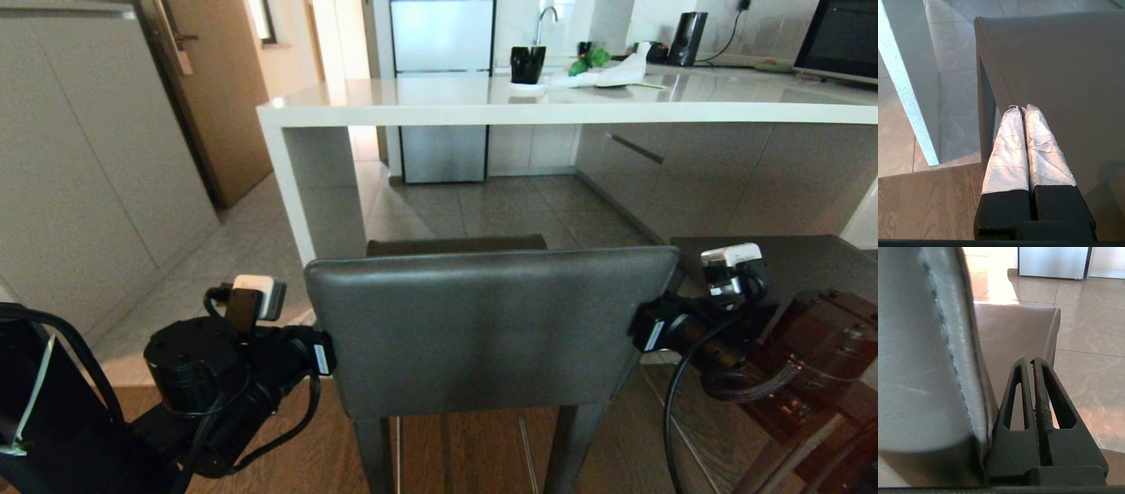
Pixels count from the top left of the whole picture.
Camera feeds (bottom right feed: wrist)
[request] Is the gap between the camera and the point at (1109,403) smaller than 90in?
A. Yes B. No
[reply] A
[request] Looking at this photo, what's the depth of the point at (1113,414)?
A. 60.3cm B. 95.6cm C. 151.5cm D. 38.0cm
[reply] B
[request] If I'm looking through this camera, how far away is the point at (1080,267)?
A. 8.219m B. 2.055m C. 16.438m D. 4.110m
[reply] B
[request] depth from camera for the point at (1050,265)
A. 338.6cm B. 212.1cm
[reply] B
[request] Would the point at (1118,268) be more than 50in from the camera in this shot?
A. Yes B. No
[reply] A
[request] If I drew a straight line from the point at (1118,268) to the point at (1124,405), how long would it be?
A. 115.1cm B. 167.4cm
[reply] B
